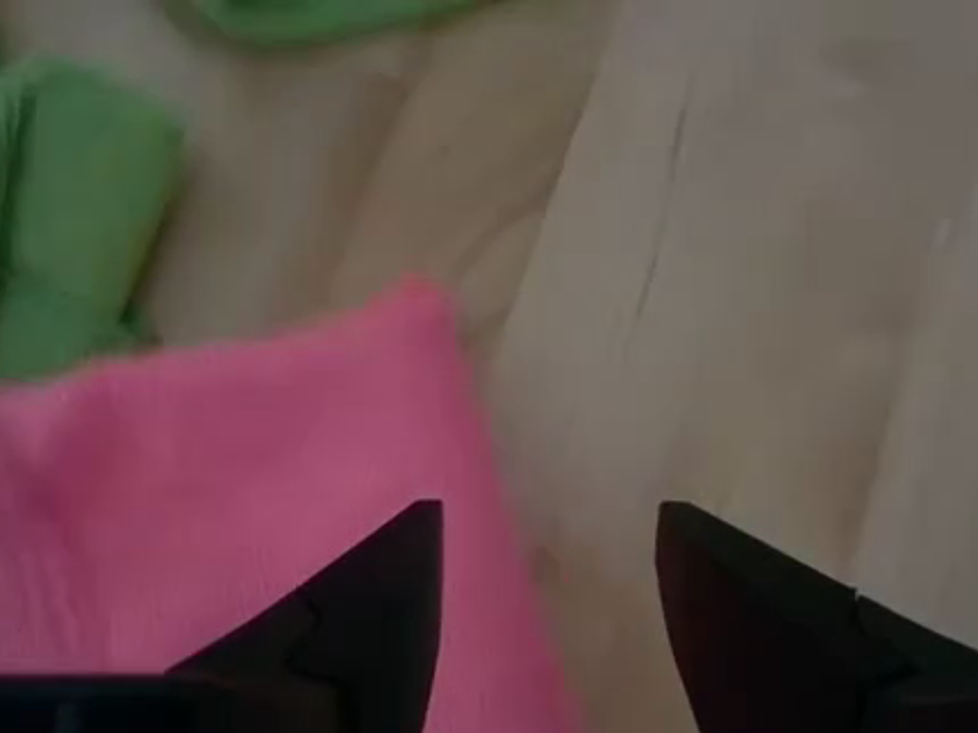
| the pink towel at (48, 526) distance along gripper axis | 3.3 cm. |
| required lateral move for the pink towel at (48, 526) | Left. |
